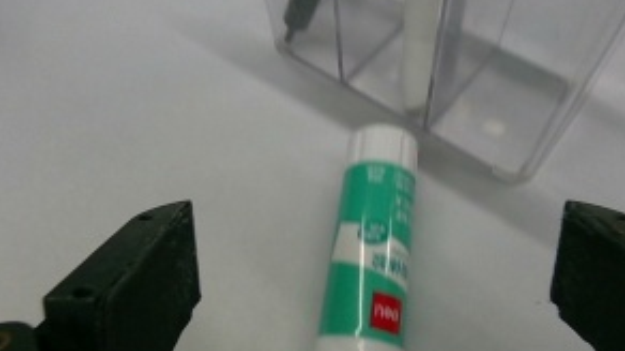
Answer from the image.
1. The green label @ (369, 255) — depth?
Around 13.5 centimeters.
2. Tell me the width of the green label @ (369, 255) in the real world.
Around 2.2 centimeters, I'd say.
